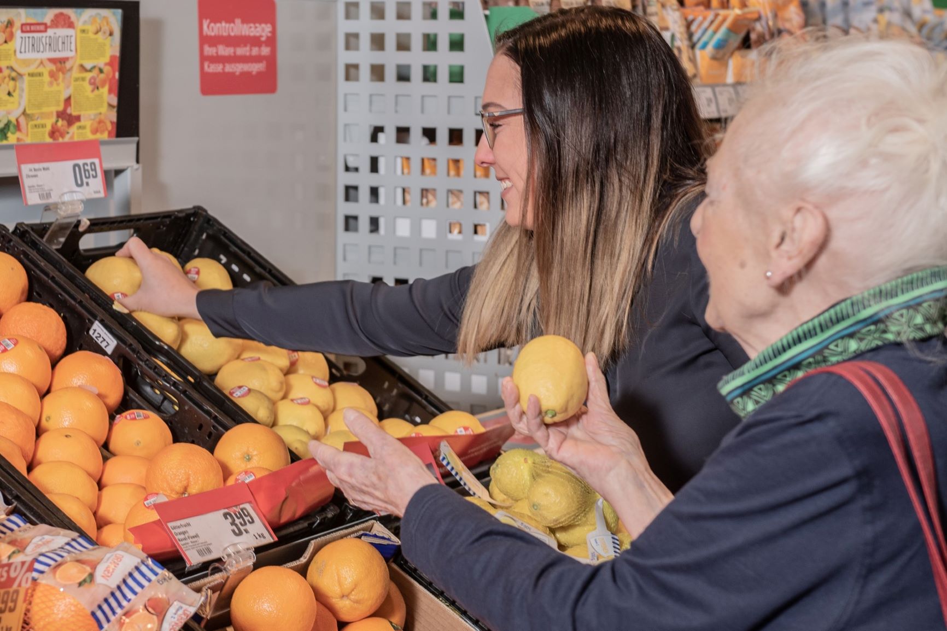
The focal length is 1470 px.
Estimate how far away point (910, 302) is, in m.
0.974
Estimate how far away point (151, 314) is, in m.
1.605
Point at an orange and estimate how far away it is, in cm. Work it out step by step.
Location: (349, 579)
Edges: (326, 545), (372, 611)
Size in the image = √((372 − 326)² + (611 − 545)²) = 80 px
Actual size ≈ 7.2 cm
Depth = focal length × actual size / size in the image = 1470 × 7.2 / 80 = 132.3 cm
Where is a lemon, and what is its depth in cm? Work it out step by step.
Location: (552, 376)
Edges: (537, 337), (567, 418)
Size in the image = √((567 − 537)² + (418 − 337)²) = 86 px
Actual size ≈ 7.3 cm
Depth = focal length × actual size / size in the image = 1470 × 7.3 / 86 = 124.8 cm
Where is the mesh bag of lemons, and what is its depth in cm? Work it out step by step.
Location: (550, 502)
Edges: (491, 468), (630, 545)
Size in the image = √((630 − 491)² + (545 − 468)²) = 159 px
Actual size ≈ 14.9 cm
Depth = focal length × actual size / size in the image = 1470 × 14.9 / 159 = 137.8 cm
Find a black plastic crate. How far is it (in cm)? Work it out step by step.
Location: (241, 271)
Edges: (18, 226), (442, 411)
Size in the image = √((442 − 18)² + (411 − 226)²) = 463 px
Actual size ≈ 55.6 cm
Depth = focal length × actual size / size in the image = 1470 × 55.6 / 463 = 176.5 cm
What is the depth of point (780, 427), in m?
0.971
